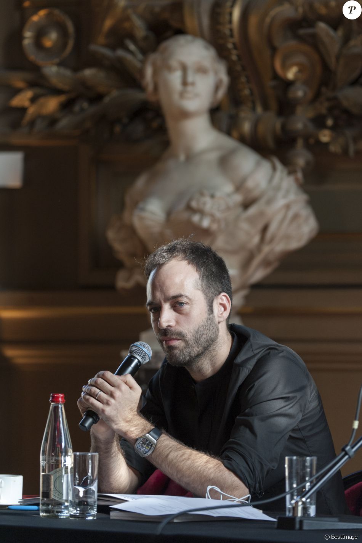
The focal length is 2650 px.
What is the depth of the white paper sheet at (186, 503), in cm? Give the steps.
Opposite edges: (112, 505), (261, 511)
Physical size ≈ 27.0 cm
Size in pixels = √((261 − 112)² + (511 − 505)²) = 149 px
Distance from the camera = focal length × physical size / size in pixels = 2650 × 27.0 / 149 = 480.2 cm
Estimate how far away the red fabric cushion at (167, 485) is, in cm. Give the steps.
Opposite edges: (136, 492), (192, 494)
Physical size ≈ 11.2 cm
Size in pixels = √((192 − 136)² + (494 − 492)²) = 56 px
Distance from the camera = focal length × physical size / size in pixels = 2650 × 11.2 / 56 = 530.0 cm
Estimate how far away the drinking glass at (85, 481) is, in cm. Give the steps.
Opposite edges: (84, 452), (82, 518)
Physical size ≈ 12.0 cm
Size in pixels = √((84 − 82)² + (518 − 452)²) = 66 px
Distance from the camera = focal length × physical size / size in pixels = 2650 × 12.0 / 66 = 481.8 cm
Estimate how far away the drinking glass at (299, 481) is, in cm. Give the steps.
Opposite edges: (300, 456), (299, 516)
Physical size ≈ 10.8 cm
Size in pixels = √((300 − 299)² + (516 − 456)²) = 60 px
Distance from the camera = focal length × physical size / size in pixels = 2650 × 10.8 / 60 = 477.0 cm
